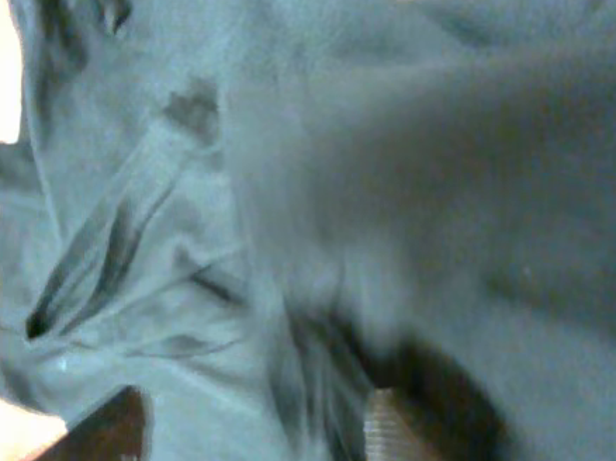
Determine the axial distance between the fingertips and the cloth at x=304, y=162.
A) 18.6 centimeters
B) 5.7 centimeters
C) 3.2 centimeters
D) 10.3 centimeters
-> D)
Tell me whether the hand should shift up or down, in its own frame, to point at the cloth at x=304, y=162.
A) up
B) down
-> A)
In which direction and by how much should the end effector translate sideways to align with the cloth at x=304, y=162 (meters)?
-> 0.018 meters right
